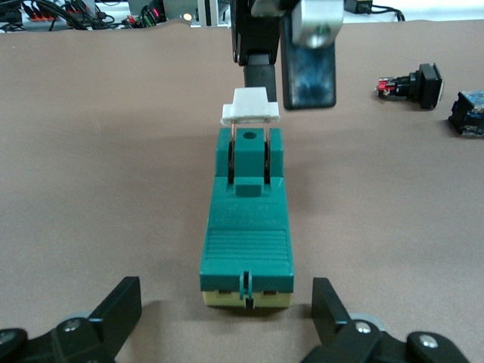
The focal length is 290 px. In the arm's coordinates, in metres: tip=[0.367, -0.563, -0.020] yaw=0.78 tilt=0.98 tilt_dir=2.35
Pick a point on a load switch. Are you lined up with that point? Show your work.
Load switch: at (246, 227)
Where the gripper would land, going straight down: (225, 295)
Gap right in the picture ≈ 0.013 m
Gap up in the picture ≈ 0.014 m
Picture right, in the arm's axes = (cos(yaw), sin(yaw)) = (cos(0.78), sin(0.78)) = (0.711, 0.703)
Picture up, in the arm's axes = (-sin(yaw), cos(yaw)) = (-0.703, 0.711)
Move = gap right × picture right + gap up × picture up = 0.013 × (0.711, 0.703) + 0.014 × (-0.703, 0.711) = (-0.001, 0.019) m
Goal = tip + move = (0.367, -0.563) + (-0.001, 0.019) = (0.366, -0.544) m
Distance to move = √((-0.001)² + 0.019²) = 0.019 m
Lined up (within 0.02 m)? 0.019 < 0.02, so yes
